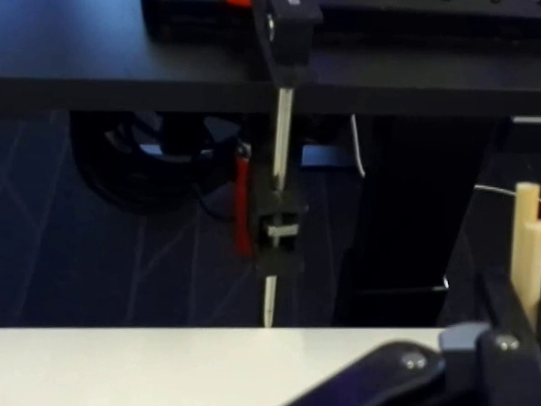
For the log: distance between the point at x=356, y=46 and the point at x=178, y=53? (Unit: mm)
About 78mm.
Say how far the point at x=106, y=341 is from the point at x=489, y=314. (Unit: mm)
About 254mm.
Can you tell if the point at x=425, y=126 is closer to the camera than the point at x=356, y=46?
No.
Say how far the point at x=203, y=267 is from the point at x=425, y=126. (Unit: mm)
About 1012mm.
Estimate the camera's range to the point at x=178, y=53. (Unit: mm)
About 294mm.
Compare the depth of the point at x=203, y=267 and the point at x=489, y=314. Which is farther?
The point at x=203, y=267.
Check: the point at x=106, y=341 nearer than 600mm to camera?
Yes.
